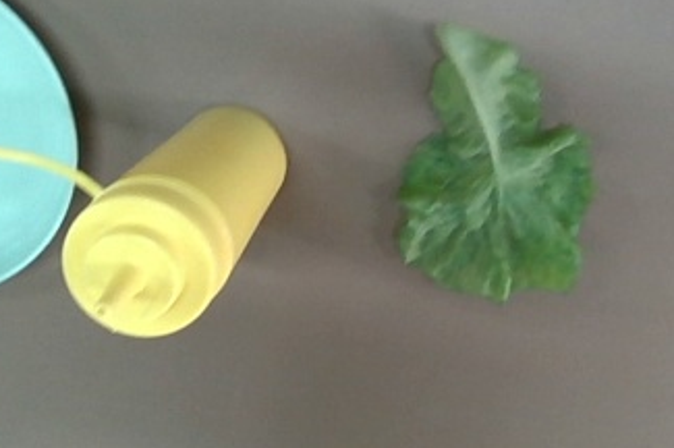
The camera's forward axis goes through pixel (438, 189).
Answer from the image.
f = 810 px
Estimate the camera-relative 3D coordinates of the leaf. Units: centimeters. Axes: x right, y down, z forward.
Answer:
(3.3, -0.2, 46.3)
